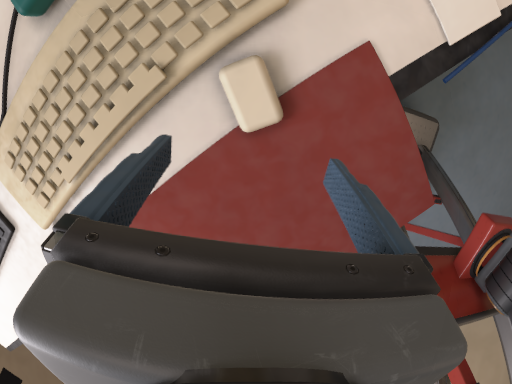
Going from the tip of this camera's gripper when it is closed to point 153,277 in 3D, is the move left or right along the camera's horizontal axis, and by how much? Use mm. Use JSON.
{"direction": "left", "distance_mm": 22}

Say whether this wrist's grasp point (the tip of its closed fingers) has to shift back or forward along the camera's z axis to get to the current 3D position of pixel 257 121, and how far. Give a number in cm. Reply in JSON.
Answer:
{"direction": "forward", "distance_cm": 16.7}

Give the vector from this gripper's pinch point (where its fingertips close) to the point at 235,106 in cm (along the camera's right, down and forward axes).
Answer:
(-2.5, -9.9, 15.7)

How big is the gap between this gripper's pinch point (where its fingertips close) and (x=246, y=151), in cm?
21.9

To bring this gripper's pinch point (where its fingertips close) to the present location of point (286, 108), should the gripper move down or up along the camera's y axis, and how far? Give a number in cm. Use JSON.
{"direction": "up", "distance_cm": 10.4}

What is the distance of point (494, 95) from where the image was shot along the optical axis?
1.025m

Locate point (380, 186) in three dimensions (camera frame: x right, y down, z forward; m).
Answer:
(0.240, -0.011, 0.460)

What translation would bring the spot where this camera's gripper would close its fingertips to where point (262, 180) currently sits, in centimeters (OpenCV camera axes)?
(1.6, 0.6, 24.2)

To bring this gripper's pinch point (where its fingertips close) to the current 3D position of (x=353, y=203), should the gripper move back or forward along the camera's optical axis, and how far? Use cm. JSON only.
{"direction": "back", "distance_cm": 5.3}

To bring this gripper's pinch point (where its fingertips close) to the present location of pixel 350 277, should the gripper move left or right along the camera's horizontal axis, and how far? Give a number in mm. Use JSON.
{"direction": "right", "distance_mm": 34}

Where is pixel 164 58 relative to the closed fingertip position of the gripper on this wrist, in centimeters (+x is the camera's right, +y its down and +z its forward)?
(-12.4, -16.1, 10.9)

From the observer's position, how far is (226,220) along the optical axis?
48.7 cm

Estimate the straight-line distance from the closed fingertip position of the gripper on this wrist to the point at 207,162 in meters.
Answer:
0.237

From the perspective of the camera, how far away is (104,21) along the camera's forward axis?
27.9 cm

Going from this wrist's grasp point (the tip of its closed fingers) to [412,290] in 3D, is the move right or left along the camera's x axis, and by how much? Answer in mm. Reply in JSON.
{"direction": "right", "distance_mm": 55}

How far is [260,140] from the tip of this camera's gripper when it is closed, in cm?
21.5

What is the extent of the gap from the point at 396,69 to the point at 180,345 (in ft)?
1.527

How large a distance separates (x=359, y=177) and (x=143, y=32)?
431 millimetres

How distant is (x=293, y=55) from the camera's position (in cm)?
35.2

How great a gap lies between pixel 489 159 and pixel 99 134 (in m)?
2.026
